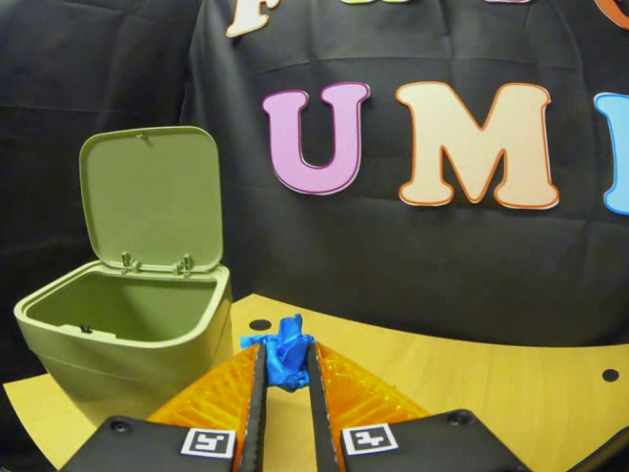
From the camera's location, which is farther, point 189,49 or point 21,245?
point 189,49

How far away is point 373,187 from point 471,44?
46.7cm

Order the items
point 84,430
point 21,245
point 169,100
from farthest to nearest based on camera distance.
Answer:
point 169,100 > point 21,245 > point 84,430

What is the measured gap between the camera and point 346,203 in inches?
28.47

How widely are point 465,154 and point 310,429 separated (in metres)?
0.627

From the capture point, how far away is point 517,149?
52.3cm

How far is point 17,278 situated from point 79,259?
0.866 ft

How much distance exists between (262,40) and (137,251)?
2.667ft

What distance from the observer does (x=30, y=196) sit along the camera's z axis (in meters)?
0.681

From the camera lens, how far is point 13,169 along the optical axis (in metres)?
0.617

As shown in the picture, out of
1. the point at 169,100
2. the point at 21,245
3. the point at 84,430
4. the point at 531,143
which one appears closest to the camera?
the point at 84,430

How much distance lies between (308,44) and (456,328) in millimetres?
882

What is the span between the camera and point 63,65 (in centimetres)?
62.1

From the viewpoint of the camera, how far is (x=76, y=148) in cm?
75.3

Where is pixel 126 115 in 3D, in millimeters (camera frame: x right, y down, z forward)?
(-600, -452, 821)

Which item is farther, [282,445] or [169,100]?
[169,100]

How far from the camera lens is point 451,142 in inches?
23.18

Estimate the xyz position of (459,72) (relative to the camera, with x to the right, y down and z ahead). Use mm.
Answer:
(333, -399, 552)

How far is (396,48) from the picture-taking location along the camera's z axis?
60.4 centimetres

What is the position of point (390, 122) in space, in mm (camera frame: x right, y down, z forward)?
(175, -283, 645)

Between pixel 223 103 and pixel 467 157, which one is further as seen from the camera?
pixel 223 103

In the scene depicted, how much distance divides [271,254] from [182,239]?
1.698 ft

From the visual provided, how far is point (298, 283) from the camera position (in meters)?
0.820
